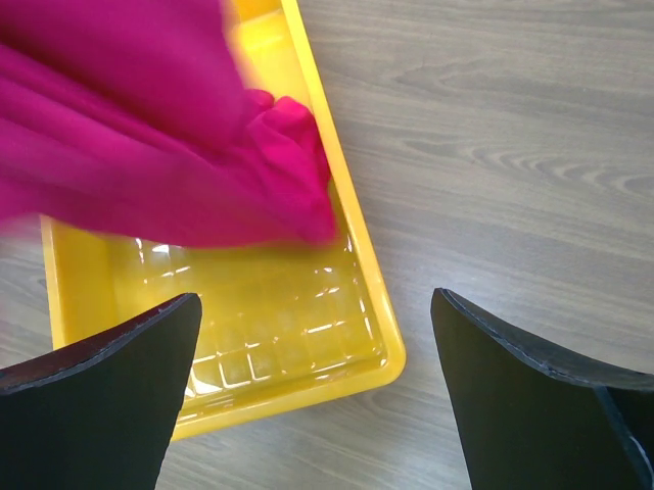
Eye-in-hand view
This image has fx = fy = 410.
point (165, 321) z-depth:
118 millimetres
point (95, 449) depth from viewpoint:
83 millimetres
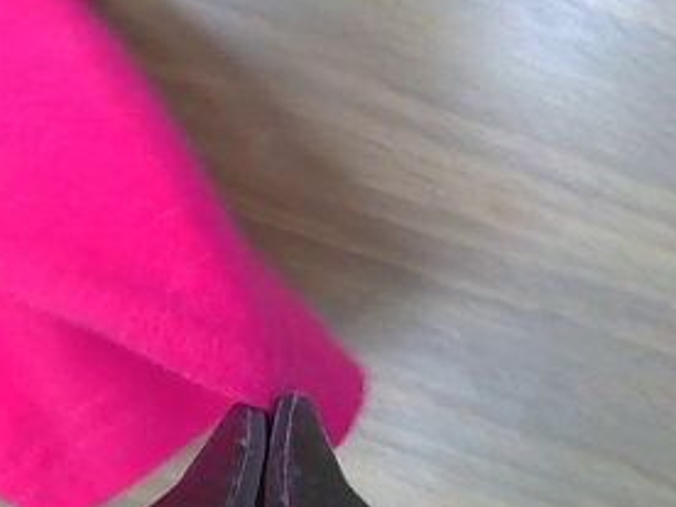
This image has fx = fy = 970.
point (640, 72) z-depth:
217 millimetres
point (157, 157) depth from viewpoint:
207 millimetres
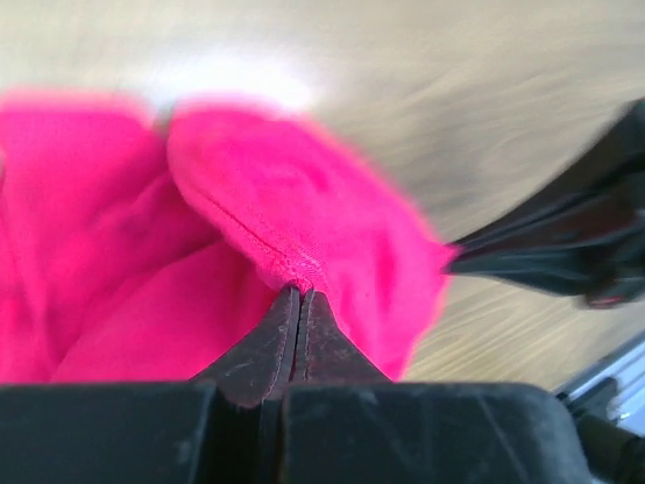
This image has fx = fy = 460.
point (262, 31) z-depth:
271 millimetres
point (292, 312) depth from viewpoint:
120 millimetres
